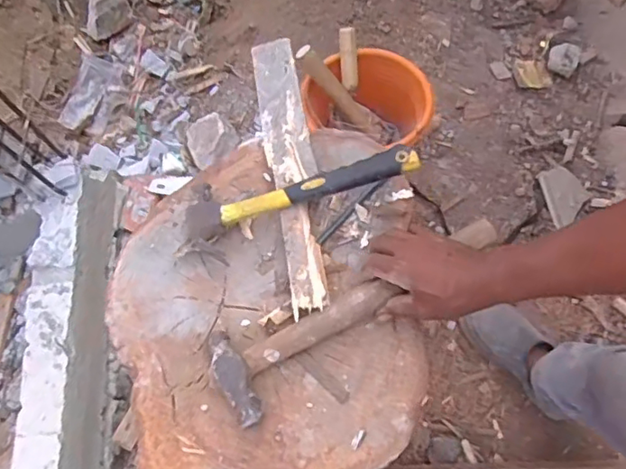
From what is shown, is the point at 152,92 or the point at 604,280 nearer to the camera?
the point at 604,280

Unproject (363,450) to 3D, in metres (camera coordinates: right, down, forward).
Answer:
(0.050, 0.214, 0.583)

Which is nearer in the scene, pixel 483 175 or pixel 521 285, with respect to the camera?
pixel 521 285

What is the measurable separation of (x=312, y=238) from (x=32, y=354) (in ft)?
1.87

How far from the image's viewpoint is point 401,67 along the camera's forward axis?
1137mm

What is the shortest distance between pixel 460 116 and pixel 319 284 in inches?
32.96

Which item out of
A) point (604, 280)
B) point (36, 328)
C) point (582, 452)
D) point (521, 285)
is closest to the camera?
point (604, 280)

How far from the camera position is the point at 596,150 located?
1.32 meters

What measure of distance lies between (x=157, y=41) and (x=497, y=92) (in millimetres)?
889

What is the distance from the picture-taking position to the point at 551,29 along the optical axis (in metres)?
1.43

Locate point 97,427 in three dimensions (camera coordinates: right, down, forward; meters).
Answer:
(-0.375, 0.336, 1.028)

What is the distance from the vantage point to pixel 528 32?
1422mm

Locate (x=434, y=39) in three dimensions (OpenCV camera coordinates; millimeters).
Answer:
(279, -449, 1356)

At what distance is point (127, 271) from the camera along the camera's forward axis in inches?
25.18

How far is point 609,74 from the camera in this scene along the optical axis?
4.583 feet

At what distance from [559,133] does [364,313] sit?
956 mm

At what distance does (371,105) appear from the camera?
47.22 inches

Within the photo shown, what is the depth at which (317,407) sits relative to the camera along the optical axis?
0.60 m

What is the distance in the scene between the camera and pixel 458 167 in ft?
4.19

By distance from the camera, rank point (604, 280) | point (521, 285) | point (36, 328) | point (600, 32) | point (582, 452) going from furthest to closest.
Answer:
point (600, 32)
point (582, 452)
point (36, 328)
point (521, 285)
point (604, 280)

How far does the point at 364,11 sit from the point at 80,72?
0.73 m

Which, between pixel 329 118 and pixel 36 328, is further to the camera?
pixel 329 118

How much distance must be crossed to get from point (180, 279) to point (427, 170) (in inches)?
29.53
